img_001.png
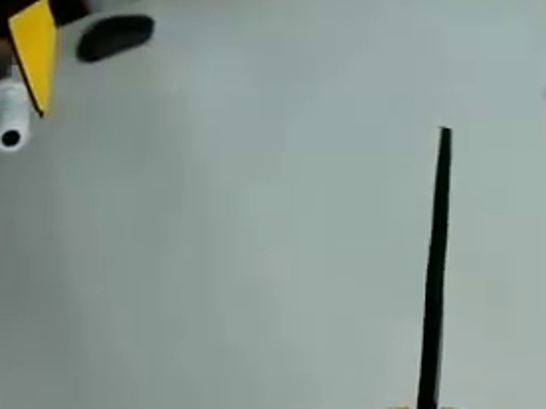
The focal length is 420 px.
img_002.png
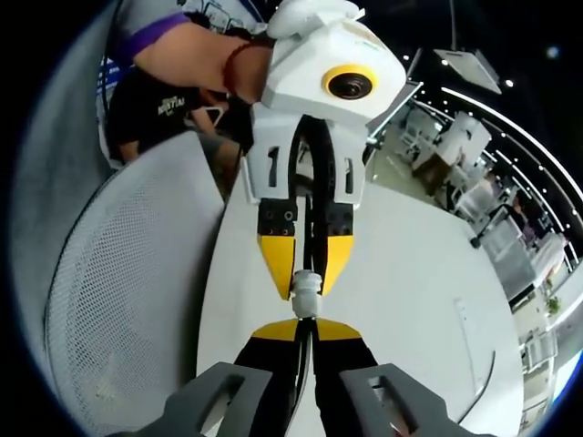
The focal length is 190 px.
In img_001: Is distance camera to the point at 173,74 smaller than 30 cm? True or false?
False.
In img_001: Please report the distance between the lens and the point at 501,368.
20.5 cm.
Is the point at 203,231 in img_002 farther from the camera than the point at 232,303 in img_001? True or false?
True.
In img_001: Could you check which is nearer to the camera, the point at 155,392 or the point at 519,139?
The point at 155,392.
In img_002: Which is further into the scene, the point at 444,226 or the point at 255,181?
The point at 444,226.
